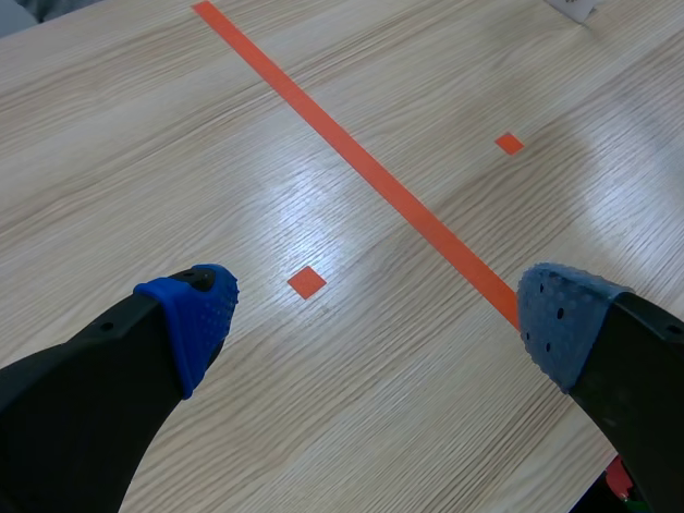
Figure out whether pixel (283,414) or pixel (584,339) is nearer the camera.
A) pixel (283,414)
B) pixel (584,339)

B) pixel (584,339)

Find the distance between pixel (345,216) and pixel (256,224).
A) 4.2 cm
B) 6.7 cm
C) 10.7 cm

B) 6.7 cm

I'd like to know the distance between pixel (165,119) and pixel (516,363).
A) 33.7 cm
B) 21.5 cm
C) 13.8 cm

A) 33.7 cm

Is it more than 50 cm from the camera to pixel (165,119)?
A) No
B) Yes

A) No

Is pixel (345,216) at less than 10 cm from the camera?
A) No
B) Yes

A) No

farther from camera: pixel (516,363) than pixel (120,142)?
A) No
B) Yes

A) No

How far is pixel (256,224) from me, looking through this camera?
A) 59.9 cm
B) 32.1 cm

B) 32.1 cm

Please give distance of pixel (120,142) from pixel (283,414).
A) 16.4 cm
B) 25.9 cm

B) 25.9 cm

